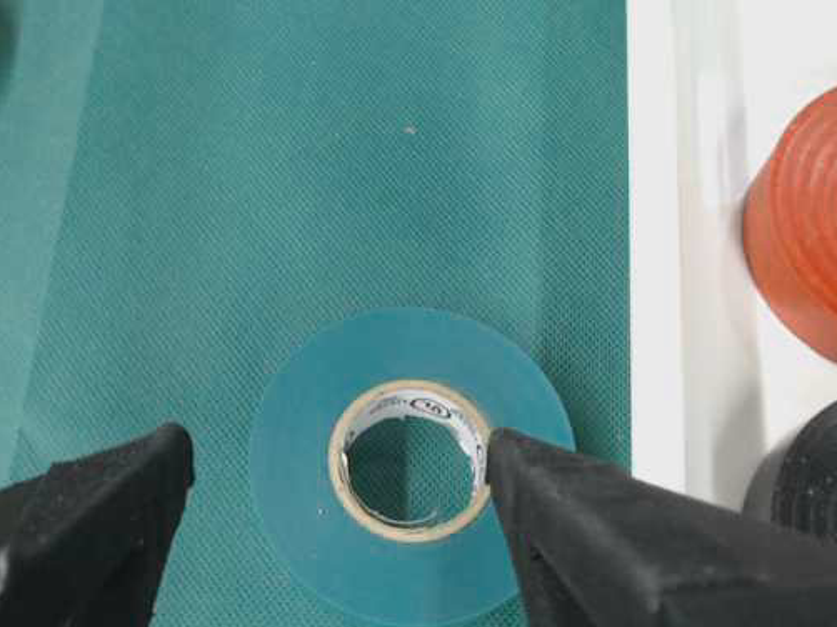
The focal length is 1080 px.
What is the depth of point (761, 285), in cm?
26.6
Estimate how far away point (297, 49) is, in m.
0.29
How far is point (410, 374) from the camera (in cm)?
24.5
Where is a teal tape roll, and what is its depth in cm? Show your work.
Pixel: (442, 367)
Edges: (344, 611), (458, 318)
Size in the image = √((458 − 344)² + (611 − 318)²) = 314 px
Actual size ≈ 7.2 cm
Depth = focal length × actual size / size in the image = 1080 × 7.2 / 314 = 24.8 cm
